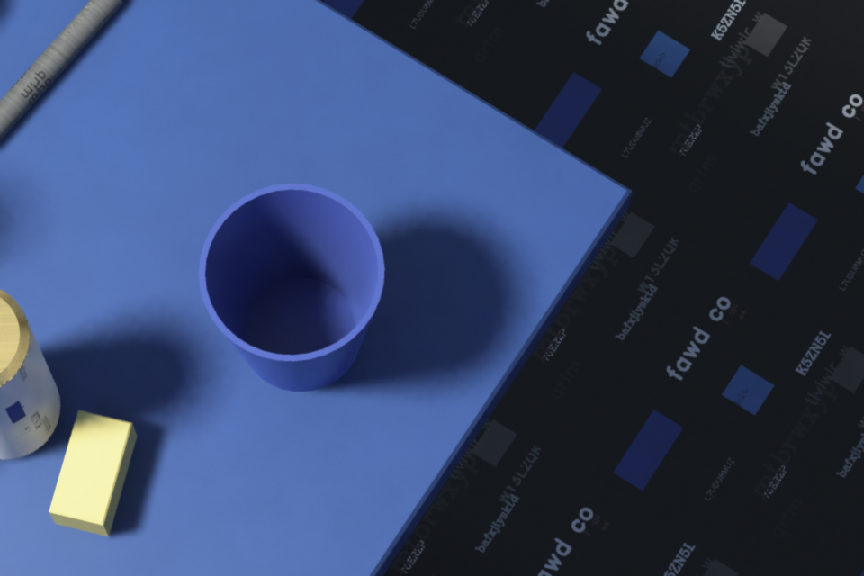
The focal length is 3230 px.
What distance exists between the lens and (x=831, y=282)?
2.426 m

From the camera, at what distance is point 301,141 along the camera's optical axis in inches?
64.88

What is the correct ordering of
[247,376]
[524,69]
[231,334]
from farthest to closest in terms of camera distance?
[524,69]
[247,376]
[231,334]

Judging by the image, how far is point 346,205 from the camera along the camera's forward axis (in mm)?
1528

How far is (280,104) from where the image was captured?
5.426ft

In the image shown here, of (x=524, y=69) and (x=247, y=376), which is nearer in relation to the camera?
(x=247, y=376)

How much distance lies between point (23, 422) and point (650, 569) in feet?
2.960

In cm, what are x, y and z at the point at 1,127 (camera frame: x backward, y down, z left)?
(-163.8, -8.1, 21.8)

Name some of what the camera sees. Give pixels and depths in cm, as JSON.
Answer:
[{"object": "cup", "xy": [292, 283], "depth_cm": 162.2}]

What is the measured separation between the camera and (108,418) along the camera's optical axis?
157.7cm

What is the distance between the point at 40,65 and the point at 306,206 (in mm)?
187

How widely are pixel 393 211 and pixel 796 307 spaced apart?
0.838 metres

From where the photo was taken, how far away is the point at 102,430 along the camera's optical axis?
5.170 feet

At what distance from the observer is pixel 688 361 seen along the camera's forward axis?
94.83 inches

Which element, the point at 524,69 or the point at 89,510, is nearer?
the point at 89,510

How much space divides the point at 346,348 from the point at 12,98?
0.793 ft

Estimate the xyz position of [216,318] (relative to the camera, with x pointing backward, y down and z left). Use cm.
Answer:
(-151.2, 1.4, 10.1)

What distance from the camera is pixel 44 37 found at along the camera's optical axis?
1665 millimetres
